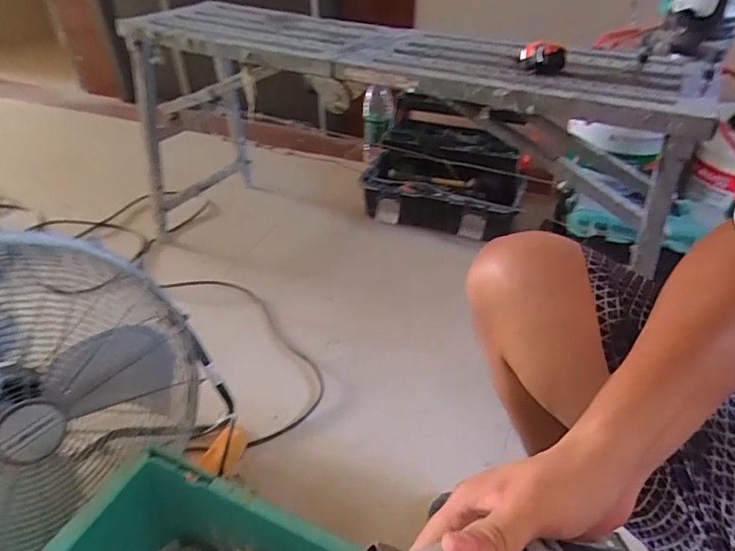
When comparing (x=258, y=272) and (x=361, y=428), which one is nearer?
(x=361, y=428)

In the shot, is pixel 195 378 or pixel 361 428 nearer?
pixel 195 378

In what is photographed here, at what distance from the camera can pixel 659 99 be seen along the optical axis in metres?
0.66

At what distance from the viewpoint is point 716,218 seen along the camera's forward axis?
3.663 ft

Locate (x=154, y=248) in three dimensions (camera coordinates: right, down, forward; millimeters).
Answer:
(-603, -75, 1358)

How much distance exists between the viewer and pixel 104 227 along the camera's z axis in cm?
142.5

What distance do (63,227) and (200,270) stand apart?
20.24 inches

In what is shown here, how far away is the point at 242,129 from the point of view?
1.53 meters

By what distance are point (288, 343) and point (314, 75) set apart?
560mm

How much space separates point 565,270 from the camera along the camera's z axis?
1.458 feet

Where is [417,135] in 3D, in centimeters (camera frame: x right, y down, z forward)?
(15.8, -43.9, 150.5)

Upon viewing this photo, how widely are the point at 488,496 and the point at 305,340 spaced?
81.0cm

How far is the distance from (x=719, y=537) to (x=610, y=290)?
0.701 ft

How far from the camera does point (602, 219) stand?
1145 millimetres

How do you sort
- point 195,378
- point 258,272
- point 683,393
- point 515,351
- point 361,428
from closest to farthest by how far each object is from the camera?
point 683,393, point 515,351, point 195,378, point 361,428, point 258,272

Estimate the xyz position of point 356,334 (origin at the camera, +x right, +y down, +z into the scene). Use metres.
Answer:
(-0.025, 0.136, 1.093)

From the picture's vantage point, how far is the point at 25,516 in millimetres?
620

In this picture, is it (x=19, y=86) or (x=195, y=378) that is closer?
(x=195, y=378)

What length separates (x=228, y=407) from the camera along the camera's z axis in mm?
879

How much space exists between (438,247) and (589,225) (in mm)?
377

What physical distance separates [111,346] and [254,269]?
57.7cm

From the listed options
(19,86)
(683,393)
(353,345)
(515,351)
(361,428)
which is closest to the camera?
(683,393)

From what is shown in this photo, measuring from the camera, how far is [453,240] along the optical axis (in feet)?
4.41
